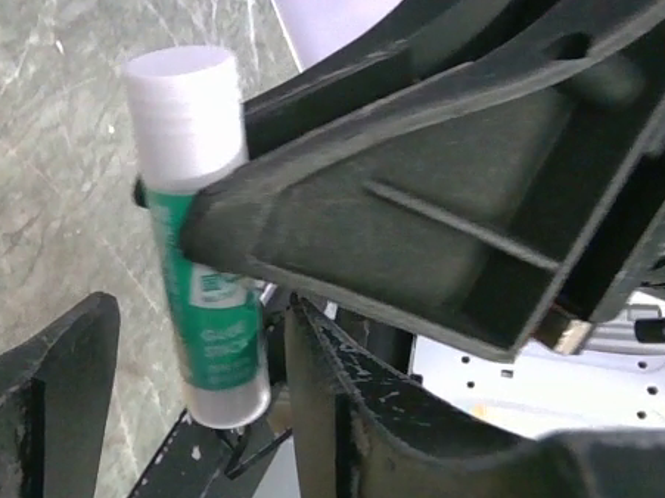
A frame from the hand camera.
Prompt: The spot at pixel [494, 335] is how far from the camera?
Response: 14.4 cm

Prompt: Does the camera see the spot at pixel [154, 202] at a greater distance than the spot at pixel [622, 289]?
Response: nope

Prompt: What depth does the camera see the spot at pixel [580, 369] at?
Response: 48.9 cm

Prompt: Tell me the distance between the camera and the spot at pixel [288, 102].
Response: 12.8 cm

Prompt: depth of the spot at pixel [224, 457]
Response: 54.1 cm

Prompt: Given 6.2 cm, is the spot at pixel [510, 357] nearer the camera than that?
Response: nope

Prompt: Measure how far the spot at pixel [510, 357] and the spot at pixel [224, 457] are from each other.
Response: 44.4 cm

Prompt: how far is the spot at pixel [494, 335] from the spot at pixel [288, 102] in real life
Response: 6.7 cm

